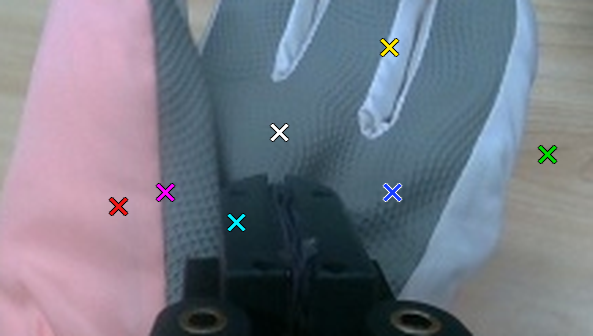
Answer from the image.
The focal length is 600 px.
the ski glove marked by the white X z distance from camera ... 14.0 cm.
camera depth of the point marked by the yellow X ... 13.8 cm.
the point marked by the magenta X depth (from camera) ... 11.2 cm.
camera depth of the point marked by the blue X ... 11.8 cm.
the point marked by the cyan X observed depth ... 9.2 cm.
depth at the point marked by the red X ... 12.0 cm.
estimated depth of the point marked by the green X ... 21.3 cm.
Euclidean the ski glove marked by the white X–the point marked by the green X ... 11.3 cm.
